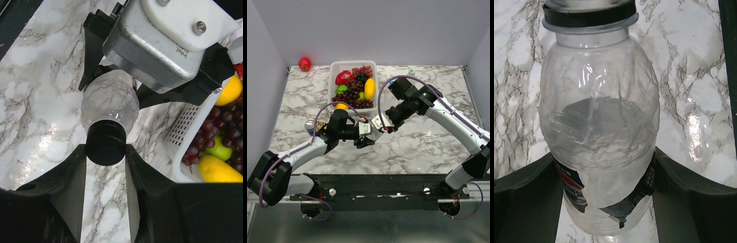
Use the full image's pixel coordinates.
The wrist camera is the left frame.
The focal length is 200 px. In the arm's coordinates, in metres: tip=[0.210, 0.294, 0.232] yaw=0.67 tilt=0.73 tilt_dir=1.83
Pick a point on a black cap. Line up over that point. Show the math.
Black cap: at (105, 145)
Spot straight below the gripper: (105, 149)
Error right in the image ≈ -0.004 m
Error up in the image ≈ 0.007 m
Image right, in the arm's axes = (cos(yaw), sin(yaw)) = (cos(0.67), sin(0.67)) = (0.784, 0.621)
Image up, in the arm's axes = (-sin(yaw), cos(yaw)) = (-0.621, 0.784)
Move = error right * image right + error up * image up = -0.004 * (0.784, 0.621) + 0.007 * (-0.621, 0.784) = (-0.007, 0.003) m
Goal = tip + move = (0.210, 0.294) + (-0.007, 0.003) = (0.203, 0.297) m
Distance to move = sqrt((-0.007)^2 + 0.003^2) = 0.008 m
Lined up before the move (within 0.02 m)? 0.008 < 0.02, so yes
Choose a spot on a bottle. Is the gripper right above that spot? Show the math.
Bottle: at (109, 104)
Spot straight below the gripper: (105, 149)
Error right in the image ≈ 0.011 m
Error up in the image ≈ 0.030 m
Image right, in the arm's axes = (cos(yaw), sin(yaw)) = (cos(0.67), sin(0.67)) = (0.784, 0.621)
Image up, in the arm's axes = (-sin(yaw), cos(yaw)) = (-0.621, 0.784)
Move = error right * image right + error up * image up = 0.011 * (0.784, 0.621) + 0.030 * (-0.621, 0.784) = (-0.010, 0.030) m
Goal = tip + move = (0.210, 0.294) + (-0.010, 0.030) = (0.200, 0.324) m
Distance to move = sqrt((-0.010)^2 + 0.030^2) = 0.032 m
Lined up (within 0.02 m)? 0.032 >= 0.02, so no
